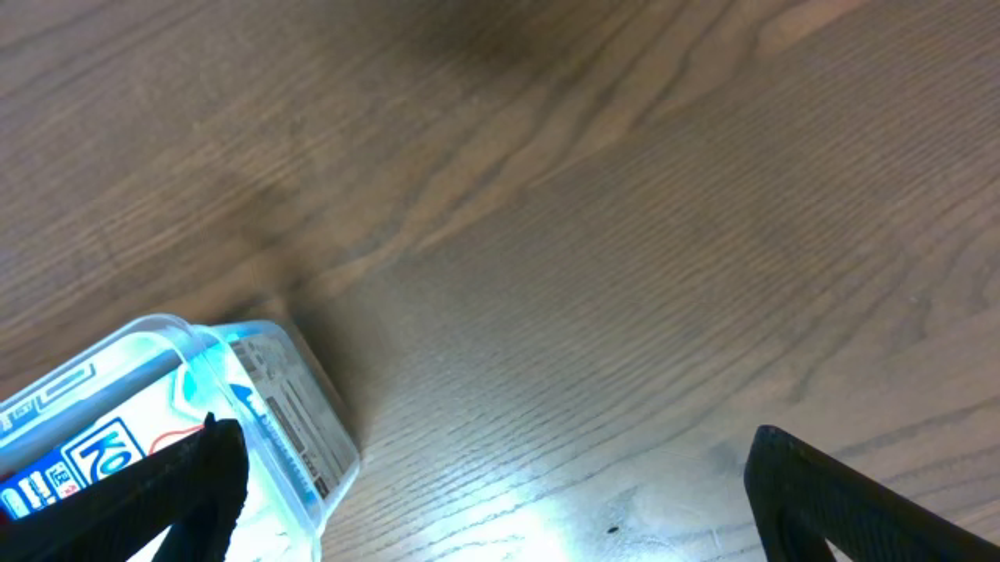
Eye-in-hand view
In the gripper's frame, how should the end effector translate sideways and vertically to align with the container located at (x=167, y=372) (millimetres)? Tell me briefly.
Go 186 millimetres left and 94 millimetres down.

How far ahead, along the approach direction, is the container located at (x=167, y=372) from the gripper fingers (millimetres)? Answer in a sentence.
For the fingertips to be even with the container, the arm must advance 163 millimetres.

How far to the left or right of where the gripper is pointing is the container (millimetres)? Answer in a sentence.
To be in line with the container, the fingertips should slide 186 millimetres left.

